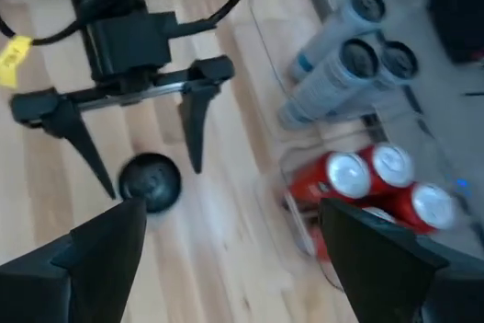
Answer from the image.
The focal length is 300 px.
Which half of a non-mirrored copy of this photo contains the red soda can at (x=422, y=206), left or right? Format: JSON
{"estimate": "right"}

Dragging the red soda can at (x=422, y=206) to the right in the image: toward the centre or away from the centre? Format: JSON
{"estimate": "away from the centre"}

